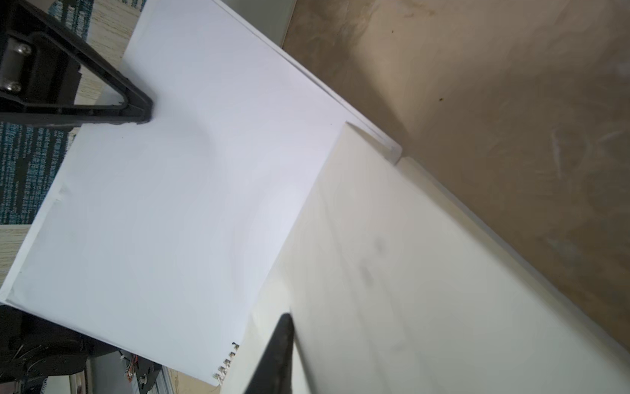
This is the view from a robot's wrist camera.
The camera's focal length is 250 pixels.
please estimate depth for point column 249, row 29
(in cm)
~16 cm.
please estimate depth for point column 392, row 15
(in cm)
~17 cm.
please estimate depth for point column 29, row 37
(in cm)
~14 cm.
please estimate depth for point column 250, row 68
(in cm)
~17 cm.
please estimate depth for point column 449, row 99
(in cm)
~14 cm.
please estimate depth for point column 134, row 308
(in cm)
~20 cm.
